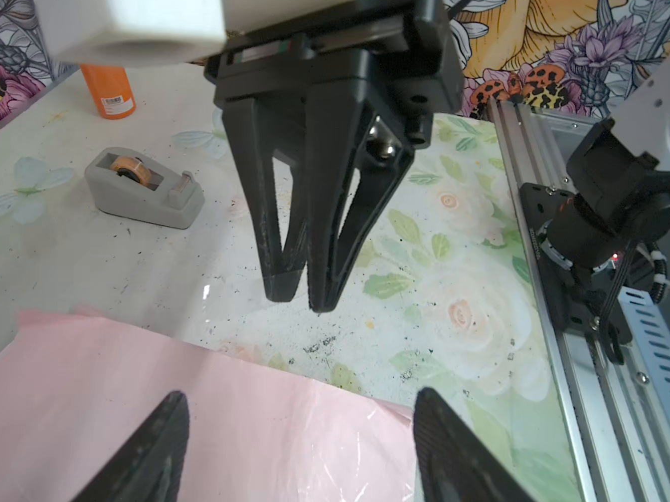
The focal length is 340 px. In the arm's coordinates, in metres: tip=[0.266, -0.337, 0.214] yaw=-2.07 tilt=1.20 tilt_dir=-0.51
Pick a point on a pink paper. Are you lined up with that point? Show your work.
Pink paper: at (300, 456)
Spot straight below the gripper: (293, 477)
Gap right in the image ~ 0.003 m
Gap up in the image ~ 0.009 m
Image right, in the arm's axes = (cos(yaw), sin(yaw)) = (cos(-2.07), sin(-2.07)) = (-0.479, -0.878)
Image up, in the arm's axes = (-sin(yaw), cos(yaw)) = (0.878, -0.479)
Move = gap right * image right + gap up * image up = 0.003 * (-0.479, -0.878) + 0.009 * (0.878, -0.479) = (0.006, -0.007) m
Target = tip + move = (0.266, -0.337) + (0.006, -0.007) = (0.272, -0.344) m
Length of the move = sqrt(0.006**2 + (-0.007)**2) = 0.009 m
Lined up (within 0.02 m)? 0.009 < 0.02, so yes
